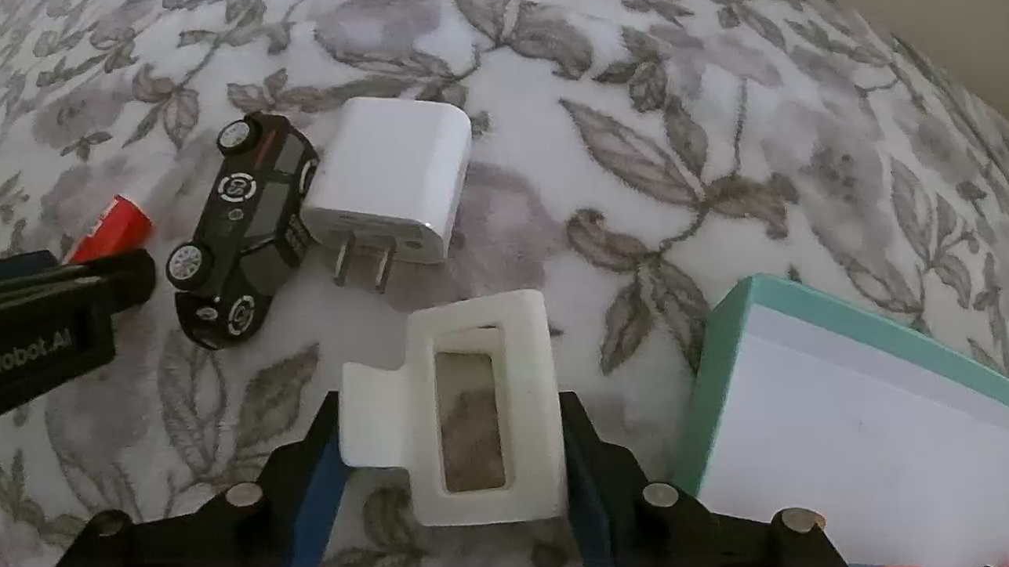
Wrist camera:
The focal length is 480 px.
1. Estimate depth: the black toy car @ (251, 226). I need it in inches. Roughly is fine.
5
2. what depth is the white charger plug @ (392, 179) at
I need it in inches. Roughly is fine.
5
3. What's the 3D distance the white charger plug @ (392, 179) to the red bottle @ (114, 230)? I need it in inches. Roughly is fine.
4
